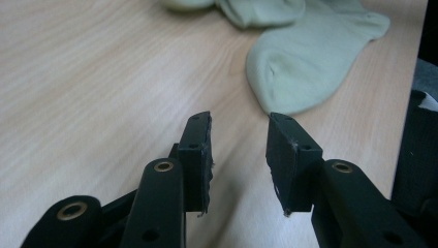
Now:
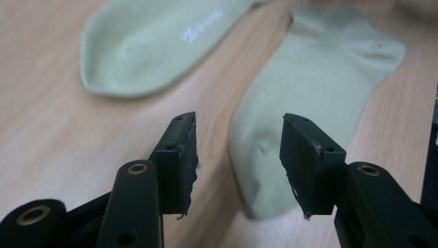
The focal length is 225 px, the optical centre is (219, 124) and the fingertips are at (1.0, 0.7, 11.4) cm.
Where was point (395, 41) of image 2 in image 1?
[381, 15]
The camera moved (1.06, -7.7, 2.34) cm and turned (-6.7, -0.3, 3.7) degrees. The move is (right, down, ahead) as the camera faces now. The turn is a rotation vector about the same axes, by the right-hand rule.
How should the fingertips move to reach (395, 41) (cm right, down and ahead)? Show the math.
Match in image 1: (381, 15)
Lens distortion: small
Without the rotation = (381, 15) rotated by (6.7, 0.3, -3.7) degrees = (386, -32)
Shift in y = -32 − 41 = -73 px
Pixels from centre = -32 − 124 = -156 px
Depth = (focal length × move down − pixels from centre × move ahead) ÷ shift = (225 × (-7.7) − (-156) × 2.34) ÷ (-73) = (-1732.5 − (-365.04)) ÷ (-73) = -1367.46 ÷ (-73) = 18.7 cm
Right of the camera ≈ 14.8 cm
Down from the camera ≈ -6.9 cm
From the fingertips = (right, down, depth) − fingertips = (14.8, -6.9, 18.7) − (1.0, 0.7, 11.4) = (13.8, -7.6, 7.3) cm
Between the fingers? no
